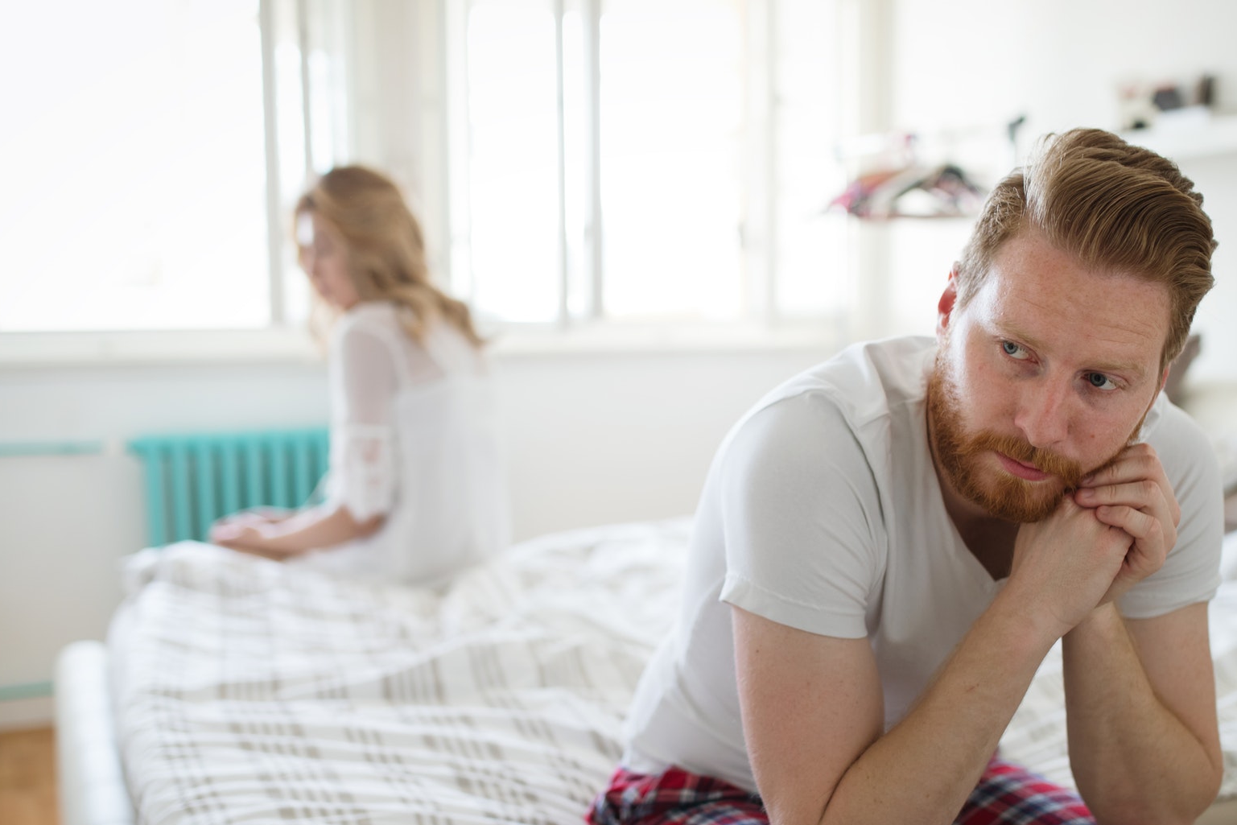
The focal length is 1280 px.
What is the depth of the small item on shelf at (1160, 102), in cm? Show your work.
Edges: (1119, 106), (1216, 96)
Physical size ~ 22.4 cm
Size in the image = sqrt((1216 - 1119)**2 + (106 - 96)**2) = 98 px
Distance from the camera = focal length * physical size / size in the image = 1280 * 22.4 / 98 = 292.6 cm
